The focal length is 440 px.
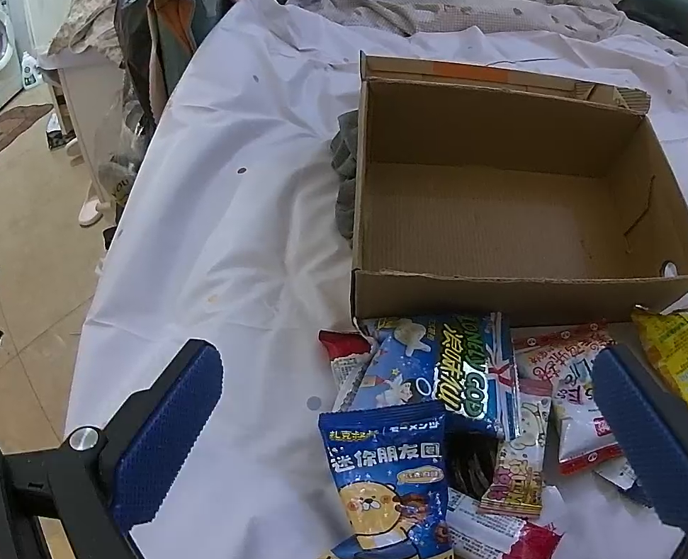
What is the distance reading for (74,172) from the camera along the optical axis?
1385 millimetres

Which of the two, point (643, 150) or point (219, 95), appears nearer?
point (643, 150)

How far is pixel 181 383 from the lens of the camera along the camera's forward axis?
9.3 cm

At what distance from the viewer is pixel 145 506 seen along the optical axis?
7.3cm

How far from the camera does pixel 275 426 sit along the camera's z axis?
28.4cm

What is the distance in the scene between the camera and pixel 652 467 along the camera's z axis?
0.066 meters

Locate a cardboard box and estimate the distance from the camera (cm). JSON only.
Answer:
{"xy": [527, 199], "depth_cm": 40.2}

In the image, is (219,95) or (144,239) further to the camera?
(219,95)

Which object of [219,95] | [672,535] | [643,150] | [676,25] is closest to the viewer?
[672,535]

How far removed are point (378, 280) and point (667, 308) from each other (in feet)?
0.930

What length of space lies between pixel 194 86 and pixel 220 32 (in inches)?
4.52

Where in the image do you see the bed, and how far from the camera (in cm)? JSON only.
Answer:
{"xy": [232, 219], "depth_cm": 42.2}

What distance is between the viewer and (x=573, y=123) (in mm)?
350

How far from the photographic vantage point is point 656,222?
12.80 inches

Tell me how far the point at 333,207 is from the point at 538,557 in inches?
14.06

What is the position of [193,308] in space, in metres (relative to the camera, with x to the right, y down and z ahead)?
(-0.128, 0.027, 0.356)

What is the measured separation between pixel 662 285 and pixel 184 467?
1.181 ft

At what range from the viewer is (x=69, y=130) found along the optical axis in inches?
34.88

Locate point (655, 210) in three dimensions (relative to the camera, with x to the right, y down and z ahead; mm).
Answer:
(286, -57, 326)
